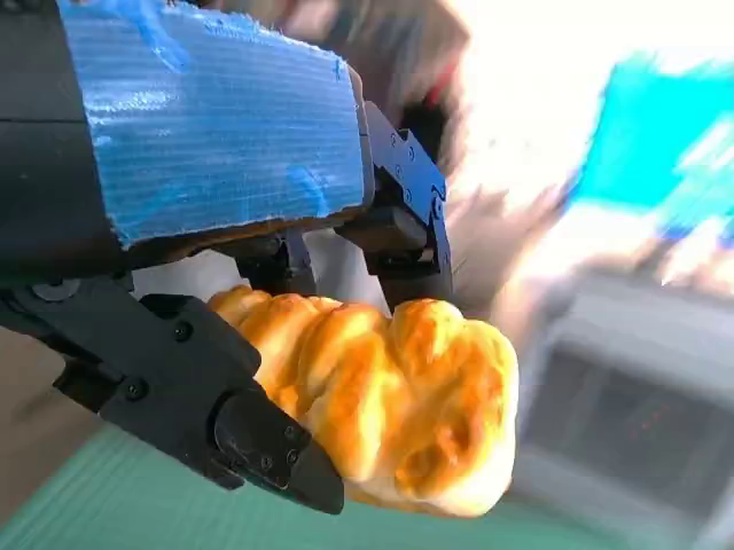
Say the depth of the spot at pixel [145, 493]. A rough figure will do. approx. 29 centimetres
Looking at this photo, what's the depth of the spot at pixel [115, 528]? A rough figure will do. approx. 26 centimetres
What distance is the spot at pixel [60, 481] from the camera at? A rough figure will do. approx. 28 centimetres
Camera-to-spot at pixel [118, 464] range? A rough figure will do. approx. 30 centimetres
